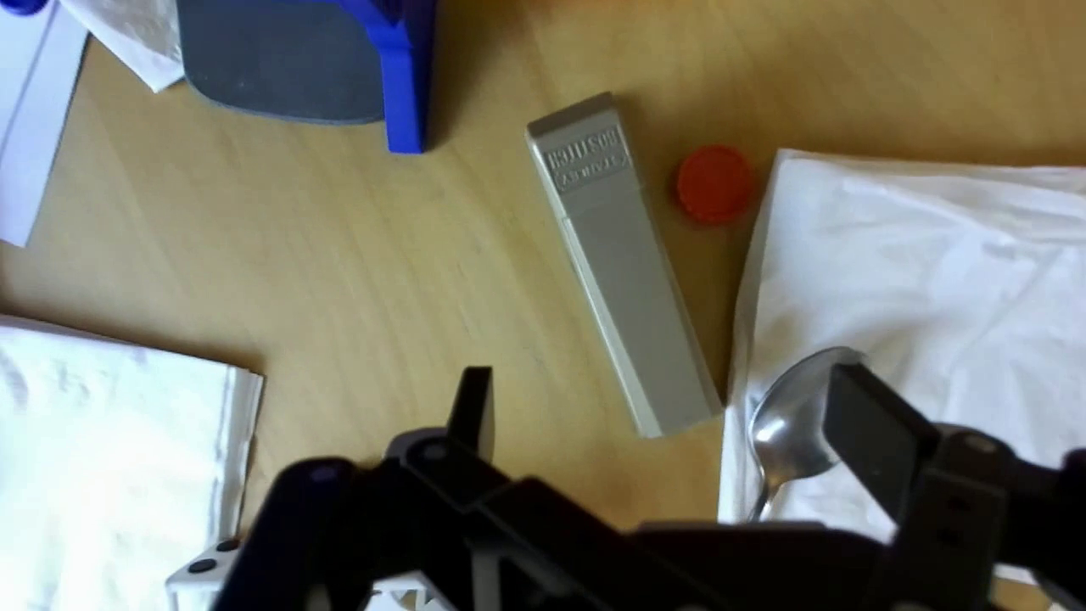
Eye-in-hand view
### What's the red disc at x=714, y=187's width? I need it in mm. A rough figure will do. Write numbers in words.
Thirty-one millimetres

### Please tell me whether the metal spoon at x=790, y=446 or the white napkin at x=125, y=417 is farther from the camera.
The white napkin

